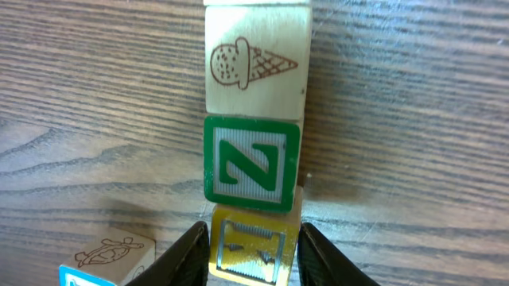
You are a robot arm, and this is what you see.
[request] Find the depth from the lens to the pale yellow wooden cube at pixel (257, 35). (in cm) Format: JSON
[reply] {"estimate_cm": 7.0}
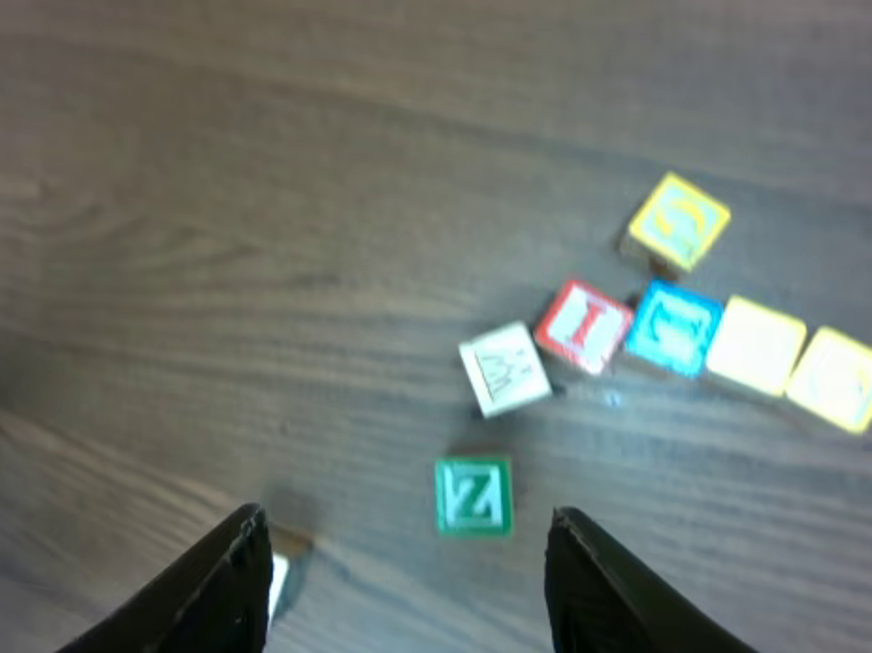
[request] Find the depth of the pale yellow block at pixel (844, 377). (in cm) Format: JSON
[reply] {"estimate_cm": 22.2}
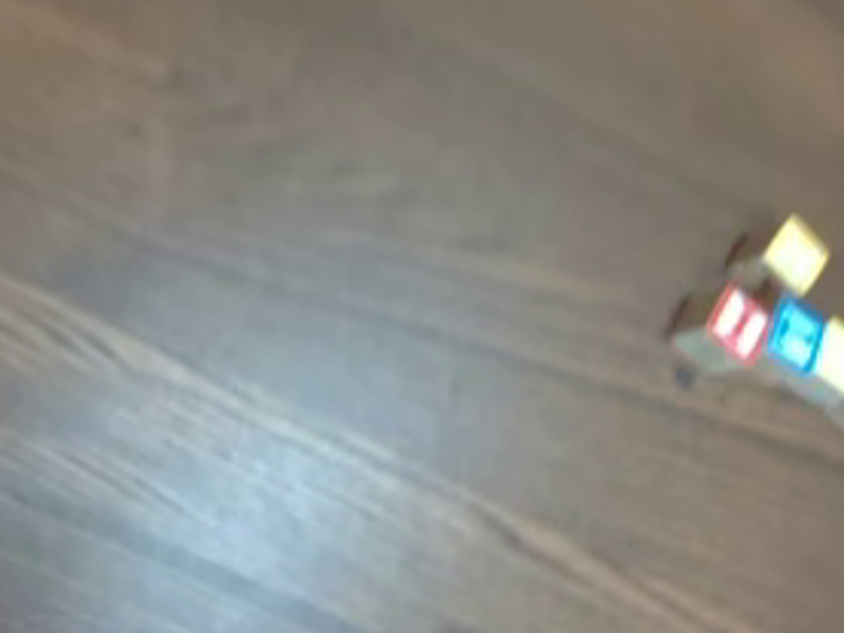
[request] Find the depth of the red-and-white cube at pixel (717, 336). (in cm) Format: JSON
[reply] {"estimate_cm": 48.4}
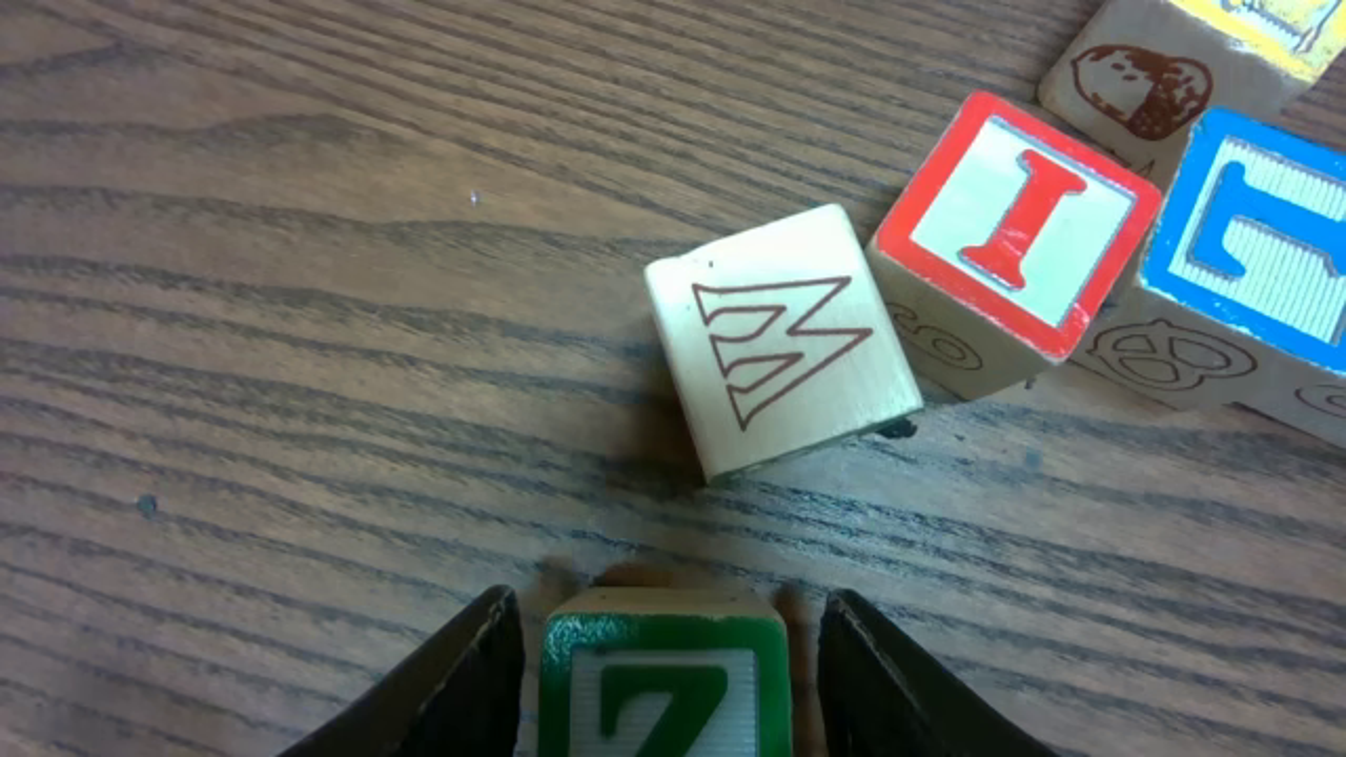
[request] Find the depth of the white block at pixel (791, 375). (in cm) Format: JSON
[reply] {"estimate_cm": 8.8}
